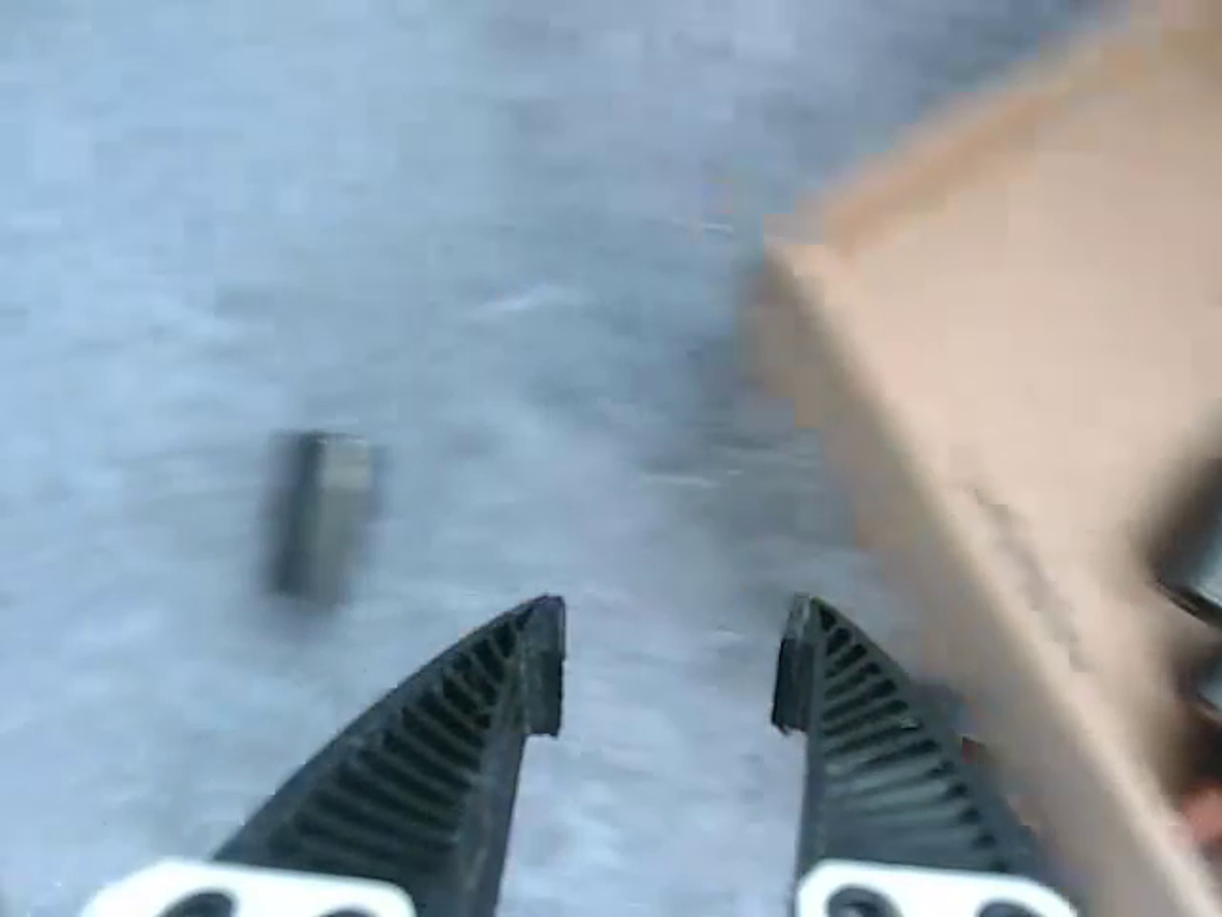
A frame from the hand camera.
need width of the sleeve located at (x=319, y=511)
2.2 cm

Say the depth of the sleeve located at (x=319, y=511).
17.2 cm

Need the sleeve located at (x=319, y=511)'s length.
3.5 cm

